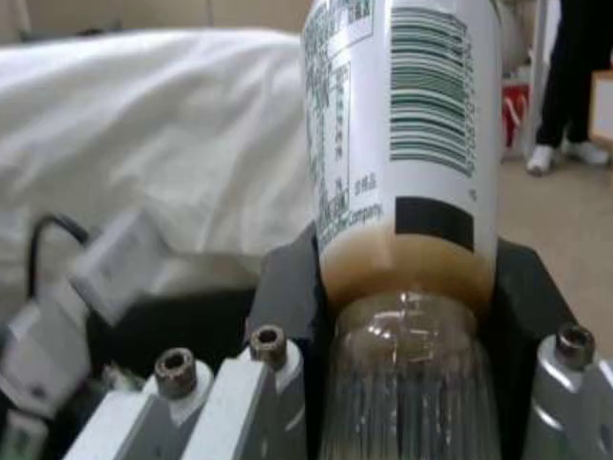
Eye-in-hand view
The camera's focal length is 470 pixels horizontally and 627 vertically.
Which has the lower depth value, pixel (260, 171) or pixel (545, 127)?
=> Pixel (260, 171).
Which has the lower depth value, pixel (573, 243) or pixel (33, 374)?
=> Pixel (33, 374).
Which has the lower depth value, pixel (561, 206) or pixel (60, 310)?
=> Pixel (60, 310).
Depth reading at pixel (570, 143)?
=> 2.14m.
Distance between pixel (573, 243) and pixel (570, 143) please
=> 0.89m.
